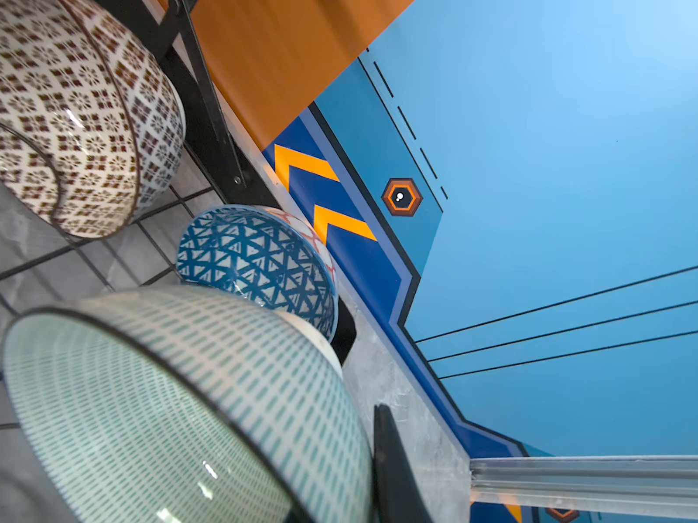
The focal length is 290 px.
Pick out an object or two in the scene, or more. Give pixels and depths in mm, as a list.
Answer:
- blue bowl (254, 262): 170 mm
- pale mint bowl (159, 407): 122 mm

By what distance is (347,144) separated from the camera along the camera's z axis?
1.070 ft

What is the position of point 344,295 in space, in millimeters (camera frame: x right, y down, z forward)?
(-4, 39, 366)

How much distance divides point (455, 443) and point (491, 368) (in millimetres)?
152

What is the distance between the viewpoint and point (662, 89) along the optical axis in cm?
20.8

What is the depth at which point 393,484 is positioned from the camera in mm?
64

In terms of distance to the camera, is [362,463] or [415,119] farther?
[415,119]

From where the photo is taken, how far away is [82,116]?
125 millimetres

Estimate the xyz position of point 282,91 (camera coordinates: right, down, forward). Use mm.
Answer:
(-73, -177, 326)

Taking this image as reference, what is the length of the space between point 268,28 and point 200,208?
0.642 ft

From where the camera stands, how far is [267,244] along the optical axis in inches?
6.77

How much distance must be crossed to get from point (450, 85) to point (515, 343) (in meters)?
0.295

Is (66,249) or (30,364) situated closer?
(30,364)

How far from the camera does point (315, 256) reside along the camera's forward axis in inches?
6.94

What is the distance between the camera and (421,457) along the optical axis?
0.379m

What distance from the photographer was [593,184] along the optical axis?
0.832 feet

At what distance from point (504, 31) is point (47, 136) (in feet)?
0.983

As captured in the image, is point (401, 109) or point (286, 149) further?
point (286, 149)
